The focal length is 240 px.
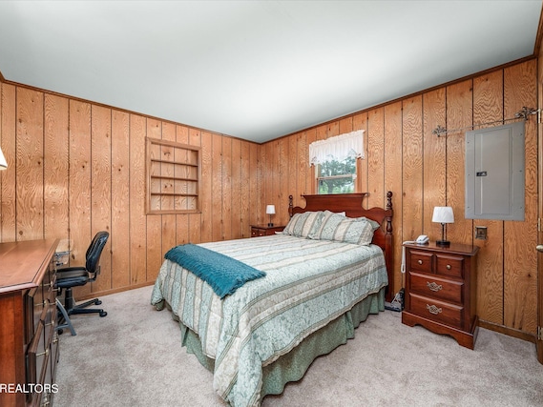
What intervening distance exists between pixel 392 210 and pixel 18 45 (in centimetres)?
405

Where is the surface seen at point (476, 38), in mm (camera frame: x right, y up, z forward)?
(1666, 1338, 1927)

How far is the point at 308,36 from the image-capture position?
6.31ft

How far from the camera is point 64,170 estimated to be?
123 inches

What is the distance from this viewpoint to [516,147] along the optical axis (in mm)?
2225

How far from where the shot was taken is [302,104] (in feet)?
10.5

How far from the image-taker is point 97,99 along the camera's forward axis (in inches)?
125

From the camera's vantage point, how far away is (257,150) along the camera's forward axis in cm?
514

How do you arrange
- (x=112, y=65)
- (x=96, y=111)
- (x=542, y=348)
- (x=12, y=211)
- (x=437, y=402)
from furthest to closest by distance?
(x=96, y=111), (x=12, y=211), (x=112, y=65), (x=542, y=348), (x=437, y=402)

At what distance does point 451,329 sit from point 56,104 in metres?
4.93

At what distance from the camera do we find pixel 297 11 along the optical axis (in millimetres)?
1690

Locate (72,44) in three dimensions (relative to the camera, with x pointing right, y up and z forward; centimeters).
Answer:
(-164, 131, 204)

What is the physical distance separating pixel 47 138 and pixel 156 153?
4.07 ft

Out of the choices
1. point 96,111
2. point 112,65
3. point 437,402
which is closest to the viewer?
point 437,402

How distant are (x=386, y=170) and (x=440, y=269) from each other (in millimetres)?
1395

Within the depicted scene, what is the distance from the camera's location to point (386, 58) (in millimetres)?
2182

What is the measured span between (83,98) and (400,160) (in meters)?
4.10

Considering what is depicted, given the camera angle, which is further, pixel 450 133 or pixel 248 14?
pixel 450 133

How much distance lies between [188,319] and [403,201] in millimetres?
2719

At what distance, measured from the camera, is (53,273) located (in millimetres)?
1913

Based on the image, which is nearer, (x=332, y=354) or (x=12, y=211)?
(x=332, y=354)

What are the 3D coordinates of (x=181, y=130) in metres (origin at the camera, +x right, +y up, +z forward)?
(-1.48, 1.22, 4.08)

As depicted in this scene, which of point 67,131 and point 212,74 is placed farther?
point 67,131
